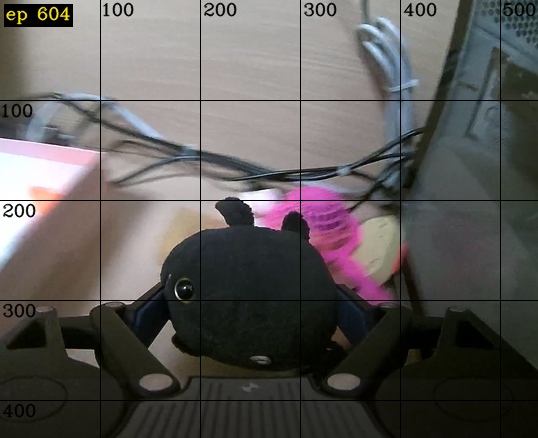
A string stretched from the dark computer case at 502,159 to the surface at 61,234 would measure 34cm.
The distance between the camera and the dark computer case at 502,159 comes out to 21cm.
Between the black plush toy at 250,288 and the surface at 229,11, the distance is 27cm.
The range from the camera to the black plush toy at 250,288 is 11cm.
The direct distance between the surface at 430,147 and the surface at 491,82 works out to 8cm.
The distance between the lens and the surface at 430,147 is 24cm.
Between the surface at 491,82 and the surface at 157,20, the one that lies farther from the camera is the surface at 157,20.
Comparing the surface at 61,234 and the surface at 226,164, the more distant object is the surface at 226,164.
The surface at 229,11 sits 26cm from the camera.
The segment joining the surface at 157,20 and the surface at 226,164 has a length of 17cm.
